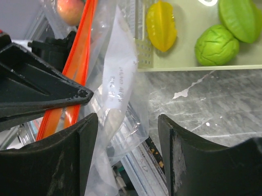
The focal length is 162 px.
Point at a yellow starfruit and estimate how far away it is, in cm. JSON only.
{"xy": [161, 24], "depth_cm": 30.6}
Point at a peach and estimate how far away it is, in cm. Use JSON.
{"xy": [70, 10], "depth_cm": 42.1}
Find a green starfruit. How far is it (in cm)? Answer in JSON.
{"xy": [241, 18], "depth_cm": 24.8}
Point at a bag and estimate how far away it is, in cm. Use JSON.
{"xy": [119, 93], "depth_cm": 17.3}
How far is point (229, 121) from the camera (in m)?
0.308
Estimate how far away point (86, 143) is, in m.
0.106
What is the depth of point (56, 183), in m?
0.067
